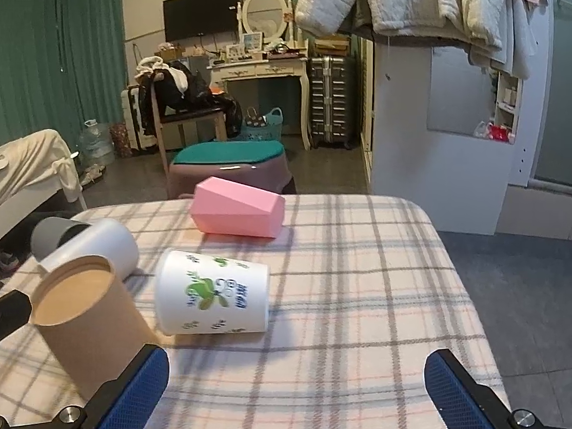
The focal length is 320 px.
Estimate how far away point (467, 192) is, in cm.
117.2
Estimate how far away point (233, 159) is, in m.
0.751
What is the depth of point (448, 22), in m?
0.675
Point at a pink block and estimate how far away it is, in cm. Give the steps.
Position in the image: (225, 207)
Edge pixels: (192, 200), (282, 222)
Apparent size = √((282 − 192)² + (222 − 200)²) = 93 px
Physical size ≈ 10.7 cm
Depth = focal length × physical size / apparent size = 320 × 10.7 / 93 = 36.8 cm
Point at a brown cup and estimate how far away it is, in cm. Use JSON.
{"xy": [85, 315], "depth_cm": 15.5}
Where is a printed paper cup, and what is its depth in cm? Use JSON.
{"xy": [202, 292], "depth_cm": 21.5}
